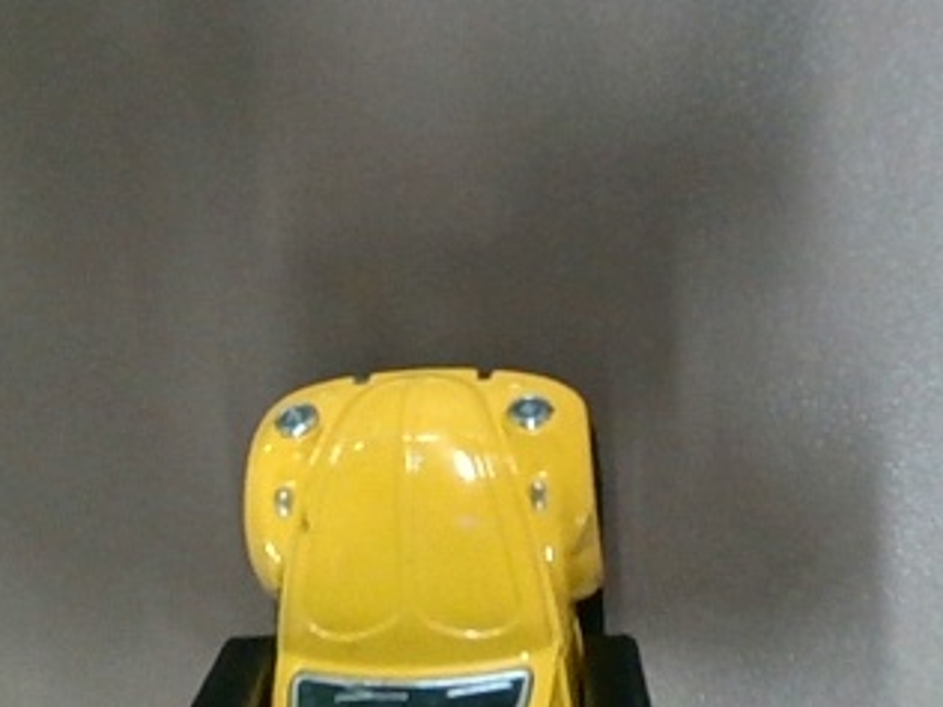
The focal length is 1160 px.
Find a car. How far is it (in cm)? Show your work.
Pixel: (419, 502)
Edges: (276, 674), (580, 674)
Size in the image = 580 - 276 = 304 px
Physical size: about 3.7 cm
Distance = focal length * physical size / size in the image = 1160 * 3.7 / 304 = 14.1 cm
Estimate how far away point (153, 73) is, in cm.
16.2
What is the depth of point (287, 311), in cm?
16.3
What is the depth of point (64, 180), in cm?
16.5
